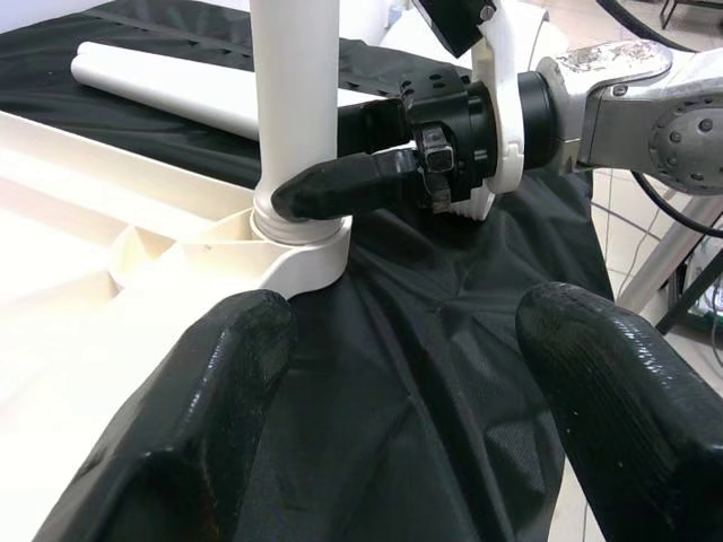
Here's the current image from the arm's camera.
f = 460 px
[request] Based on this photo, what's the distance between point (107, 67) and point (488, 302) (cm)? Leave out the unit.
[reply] 33.6
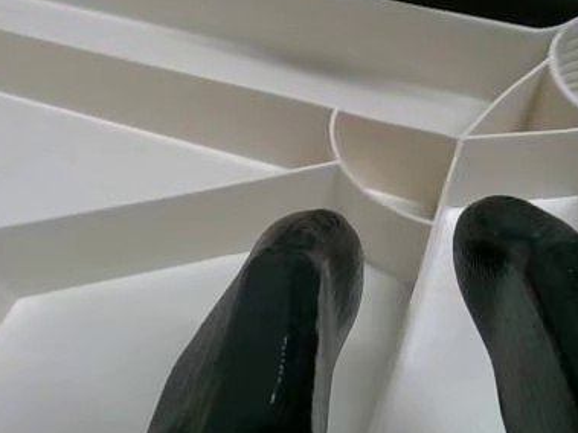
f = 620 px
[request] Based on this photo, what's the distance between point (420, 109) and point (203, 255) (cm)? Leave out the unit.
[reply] 8.2
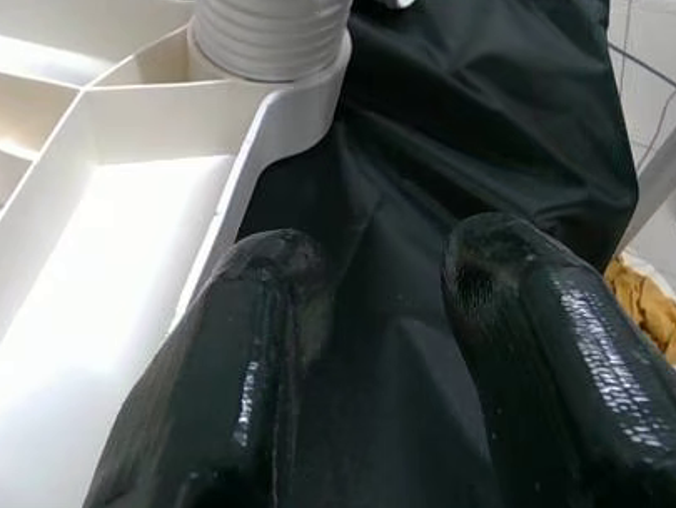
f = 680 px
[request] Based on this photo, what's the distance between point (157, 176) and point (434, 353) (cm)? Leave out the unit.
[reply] 9.3
